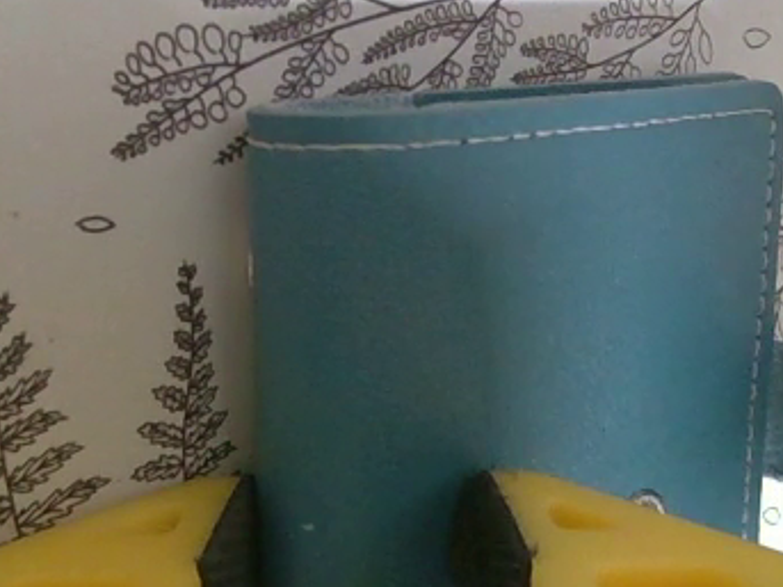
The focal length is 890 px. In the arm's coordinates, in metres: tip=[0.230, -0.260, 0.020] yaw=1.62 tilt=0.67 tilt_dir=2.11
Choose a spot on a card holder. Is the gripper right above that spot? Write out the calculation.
Card holder: pixel (510, 277)
Where the gripper would land: (365, 512)
Gap right in the picture ≈ 0.011 m
Gap up in the picture ≈ 0.025 m
Picture right, in the arm's axes = (cos(yaw), sin(yaw)) = (cos(1.62), sin(1.62)) = (-0.049, 0.999)
Picture up, in the arm's axes = (-sin(yaw), cos(yaw)) = (-0.999, -0.049)
Move = gap right * picture right + gap up * picture up = 0.011 * (-0.049, 0.999) + 0.025 * (-0.999, -0.049) = (-0.026, 0.010) m
Target = tip + move = (0.230, -0.260) + (-0.026, 0.010) = (0.204, -0.250) m
Distance to move = sqrt((-0.026)^2 + 0.010^2) = 0.028 m
Lined up (within 0.02 m)? 0.028 >= 0.02, so no
